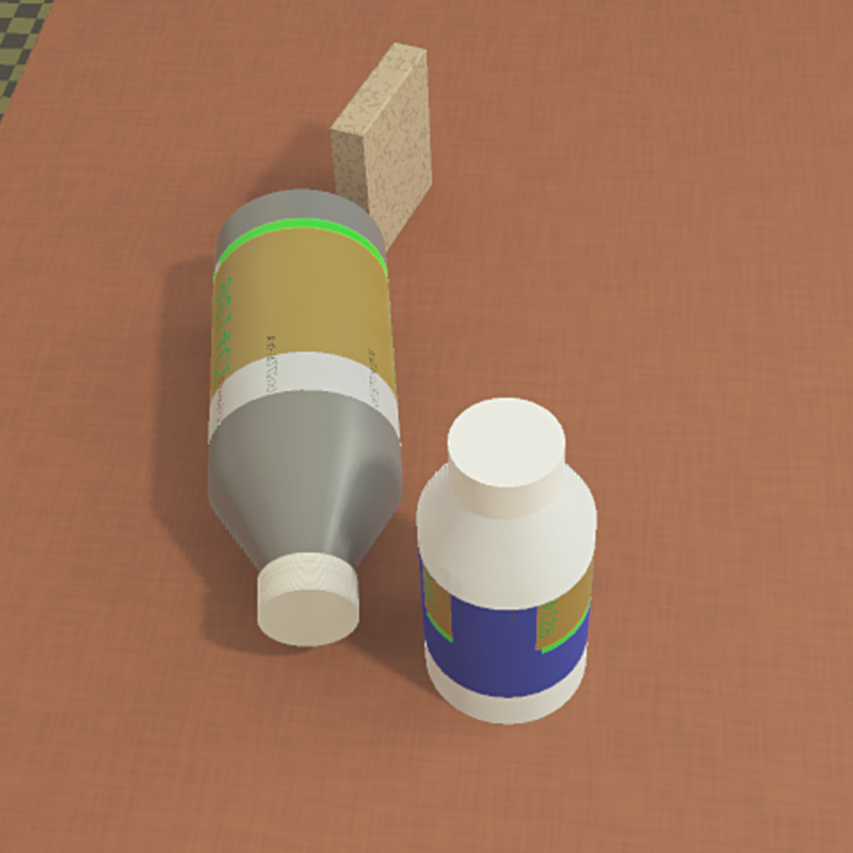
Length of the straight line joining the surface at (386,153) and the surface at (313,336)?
approximately 11.0 cm
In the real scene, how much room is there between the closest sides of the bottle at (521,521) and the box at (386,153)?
approximately 15.2 cm
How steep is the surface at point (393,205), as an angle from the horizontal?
approximately 90°
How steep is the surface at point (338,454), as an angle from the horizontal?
approximately 39°
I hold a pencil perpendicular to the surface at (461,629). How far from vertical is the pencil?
approximately 90°
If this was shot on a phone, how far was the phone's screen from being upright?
approximately 50°
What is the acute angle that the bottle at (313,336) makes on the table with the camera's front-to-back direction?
approximately 2°
